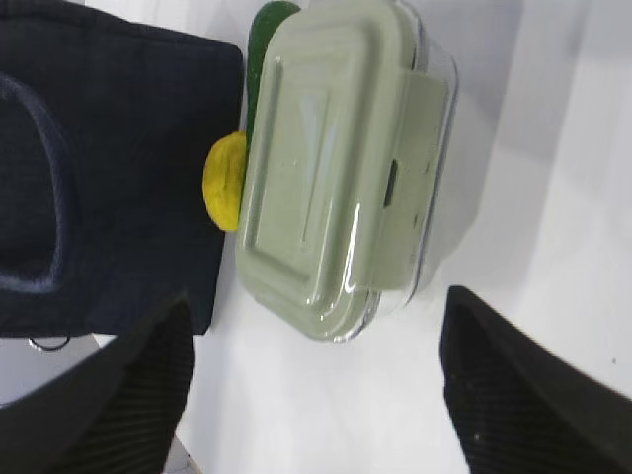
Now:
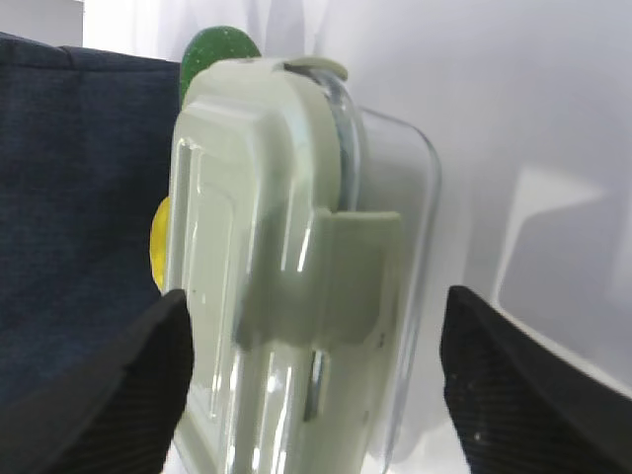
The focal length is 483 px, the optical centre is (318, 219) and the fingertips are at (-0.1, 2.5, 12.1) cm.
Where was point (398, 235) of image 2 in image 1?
[443, 95]
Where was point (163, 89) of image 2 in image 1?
[210, 60]
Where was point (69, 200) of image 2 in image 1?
[138, 141]
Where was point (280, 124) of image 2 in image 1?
[374, 23]
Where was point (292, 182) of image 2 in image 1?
[384, 53]
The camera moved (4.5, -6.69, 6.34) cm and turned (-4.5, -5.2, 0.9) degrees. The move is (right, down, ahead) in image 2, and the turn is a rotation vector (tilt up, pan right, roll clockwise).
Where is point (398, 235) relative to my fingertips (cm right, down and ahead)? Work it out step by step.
In image 1: (443, 95)
Lens distortion: small
Corrected for the turn = (443, 95) rotated by (4.5, 5.2, -0.9) degrees = (492, 47)
Shift in y = 47 - 235 = -188 px
Pixels from centre = 47 - 219 = -172 px
Depth = (focal length · move down - pixels from centre · move ahead) / shift = (483 · (-6.69) - (-172) · 6.34) / (-188) = (-3231.27 - (-1090.48)) / (-188) = -2140.79 / (-188) = 11.4 cm
Right of the camera = (x - centre x) · depth / focal length = (398 - 318) · 11.4 / 483 = 1.9 cm
Down from the camera = (y - centre y) · depth / focal length = (235 - 219) · 11.4 / 483 = 0.4 cm
Offset = (right, down, depth) - fingertips = (1.9, 0.4, 11.4) - (-0.1, 2.5, 12.1) = (2.0, -2.1, -0.7) cm
Is that point where the fingertips would close? no
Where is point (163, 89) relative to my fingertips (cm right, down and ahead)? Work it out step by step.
In image 1: (210, 60)
Lens distortion: small
Corrected for the turn = (210, 60) rotated by (4.5, 5.2, -0.9) degrees = (250, 21)
Shift in x = 250 - 163 = 87 px
Pixels from centre = 250 - 318 = -68 px
Depth = (focal length · move right - pixels from centre · move ahead) / shift = (483 · 4.5 - (-68) · 6.34) / 87 = (2173.5 - (-431.12)) / 87 = 2604.62 / 87 = 29.9 cm
Right of the camera = (x - centre x) · depth / focal length = (163 - 318) · 29.9 / 483 = -9.6 cm
Down from the camera = (y - centre y) · depth / focal length = (89 - 219) · 29.9 / 483 = -8.0 cm
Offset = (right, down, depth) - fingertips = (-9.6, -8.0, 29.9) - (-0.1, 2.5, 12.1) = (-9.5, -10.5, 17.8) cm
Is that point where the fingertips would close? no
